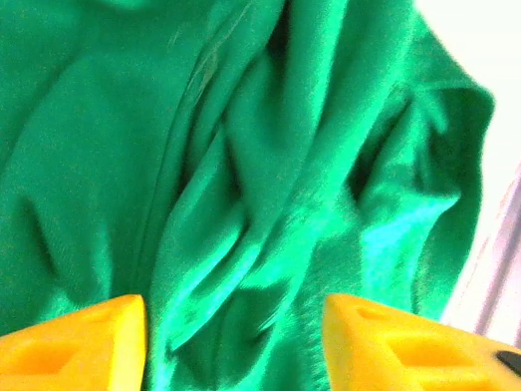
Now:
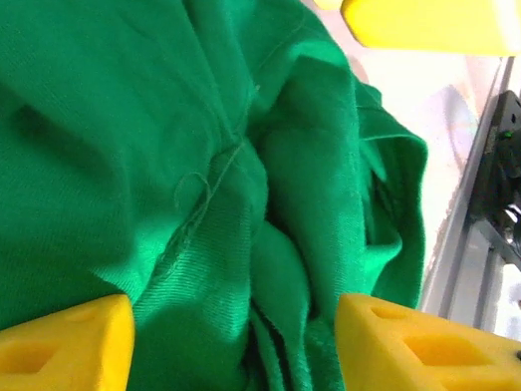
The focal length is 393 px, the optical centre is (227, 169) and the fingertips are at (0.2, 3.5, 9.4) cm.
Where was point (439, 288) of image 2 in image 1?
[492, 263]
